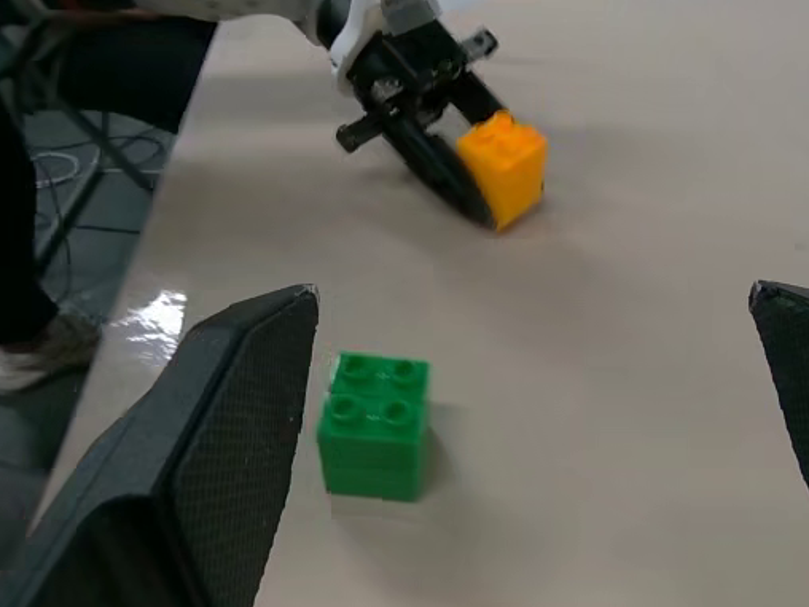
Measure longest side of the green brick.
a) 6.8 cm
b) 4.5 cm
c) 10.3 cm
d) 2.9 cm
b
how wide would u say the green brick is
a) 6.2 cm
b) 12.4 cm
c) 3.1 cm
c
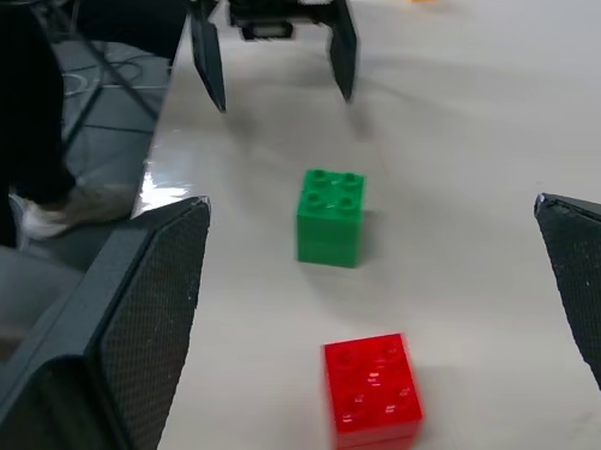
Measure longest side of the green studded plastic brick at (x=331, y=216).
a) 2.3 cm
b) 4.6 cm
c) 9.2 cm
b
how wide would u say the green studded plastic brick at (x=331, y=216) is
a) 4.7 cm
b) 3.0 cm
b
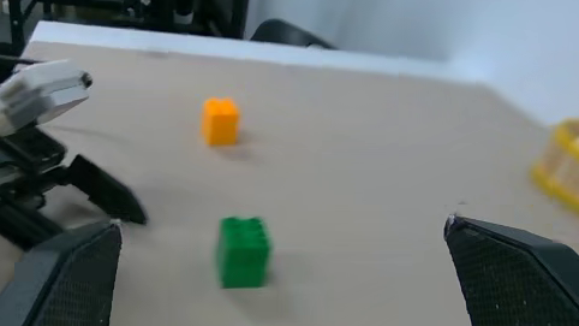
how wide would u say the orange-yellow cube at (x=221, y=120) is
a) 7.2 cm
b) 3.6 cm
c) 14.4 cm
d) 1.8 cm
b
